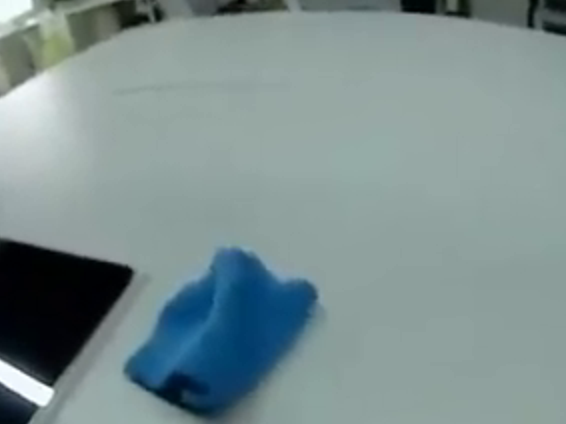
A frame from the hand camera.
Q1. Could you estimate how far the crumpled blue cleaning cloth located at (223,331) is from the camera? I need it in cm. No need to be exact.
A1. 21 cm

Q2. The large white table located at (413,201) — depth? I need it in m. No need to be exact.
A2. 0.35 m

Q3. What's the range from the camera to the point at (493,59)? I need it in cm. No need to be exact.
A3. 69 cm

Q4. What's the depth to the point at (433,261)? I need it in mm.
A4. 289 mm

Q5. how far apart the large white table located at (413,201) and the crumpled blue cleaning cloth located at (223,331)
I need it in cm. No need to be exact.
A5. 21 cm

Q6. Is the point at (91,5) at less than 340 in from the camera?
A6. Yep

